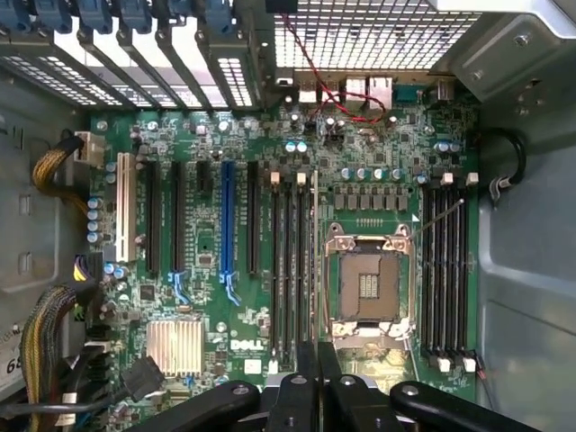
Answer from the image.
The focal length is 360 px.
**Which lies at a shorter distance from the camera: the surface at (225, 411) or the surface at (196, 220)?**
surface at (225, 411)

**what is distance of the surface at (452, 123) to the camera
[metres]**
0.293

**Give me the depth of the surface at (320, 300). [metres]**
0.291

**Please report the distance between the lens and the surface at (268, 199). [metres]**
0.293

